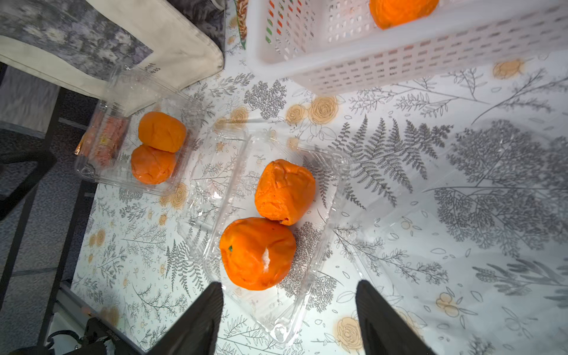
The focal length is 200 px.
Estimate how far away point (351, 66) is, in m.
0.18
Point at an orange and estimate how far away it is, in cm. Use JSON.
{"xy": [257, 243], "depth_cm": 19.8}
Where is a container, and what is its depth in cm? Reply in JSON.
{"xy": [235, 154], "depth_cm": 32.1}
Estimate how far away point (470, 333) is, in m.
0.16
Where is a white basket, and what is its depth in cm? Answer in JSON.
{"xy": [318, 42], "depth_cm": 27.6}
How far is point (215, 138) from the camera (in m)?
0.35
